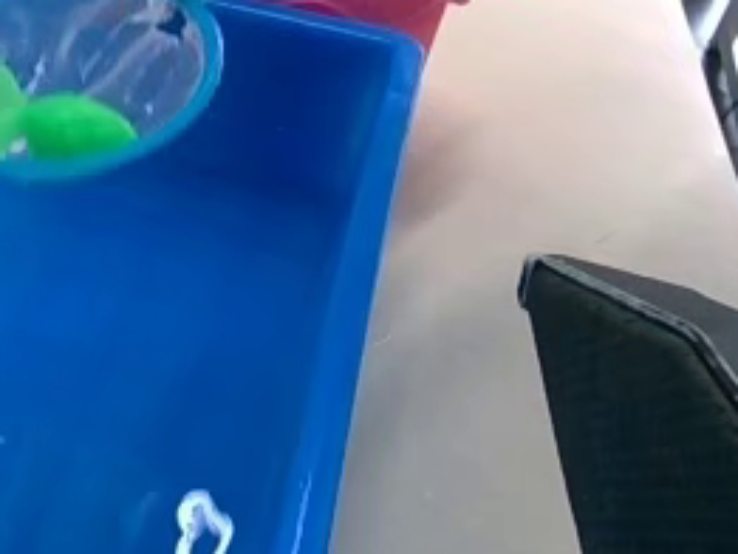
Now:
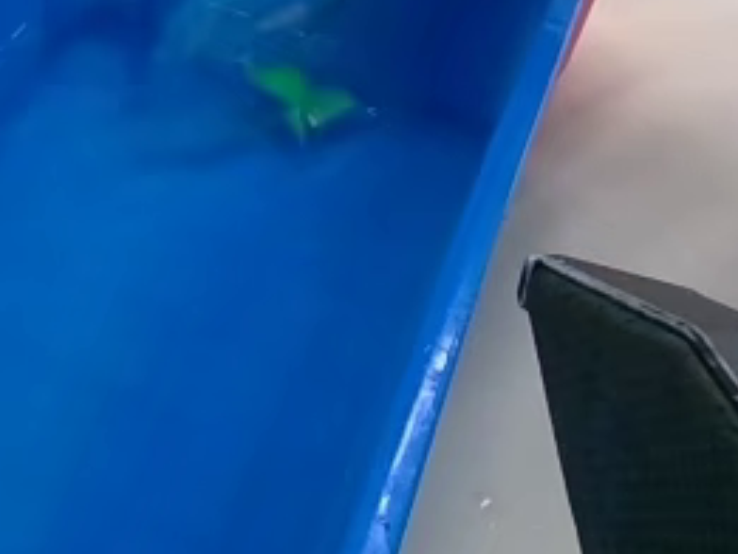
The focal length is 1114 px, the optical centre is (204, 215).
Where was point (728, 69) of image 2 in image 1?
[554, 117]
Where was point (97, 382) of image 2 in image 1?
out of view
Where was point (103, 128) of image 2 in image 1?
out of view
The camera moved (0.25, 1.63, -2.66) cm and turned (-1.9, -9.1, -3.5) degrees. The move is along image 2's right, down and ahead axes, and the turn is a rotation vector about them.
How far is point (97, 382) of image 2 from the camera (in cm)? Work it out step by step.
Same point in image 1: out of view, so can't triangulate
Estimated depth: about 30.4 cm
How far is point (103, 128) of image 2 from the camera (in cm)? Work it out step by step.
Same point in image 1: out of view, so can't triangulate
Estimated depth: about 39.8 cm
